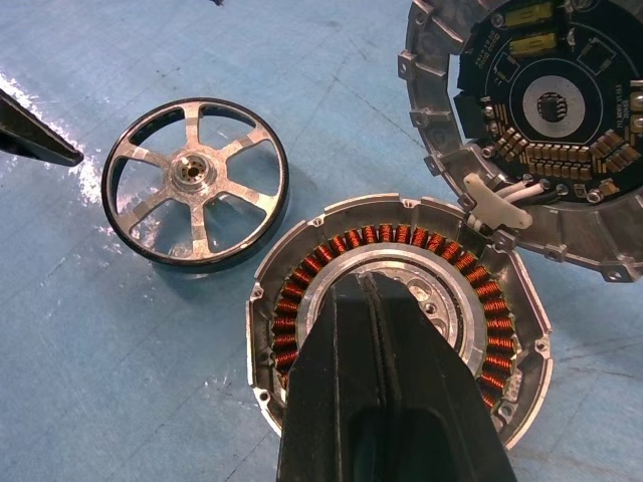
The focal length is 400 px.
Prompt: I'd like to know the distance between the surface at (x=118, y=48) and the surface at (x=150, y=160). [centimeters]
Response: 17.5cm

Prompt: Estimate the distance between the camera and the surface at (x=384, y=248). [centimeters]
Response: 14.7cm

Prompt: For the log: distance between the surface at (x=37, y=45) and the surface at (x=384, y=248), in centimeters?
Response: 35.0cm

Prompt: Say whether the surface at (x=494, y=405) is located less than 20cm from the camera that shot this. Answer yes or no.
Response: yes

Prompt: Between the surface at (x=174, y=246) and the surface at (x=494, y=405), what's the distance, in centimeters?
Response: 15.5cm

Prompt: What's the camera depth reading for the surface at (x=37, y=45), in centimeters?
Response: 32.1cm

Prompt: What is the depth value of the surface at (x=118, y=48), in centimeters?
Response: 29.8cm

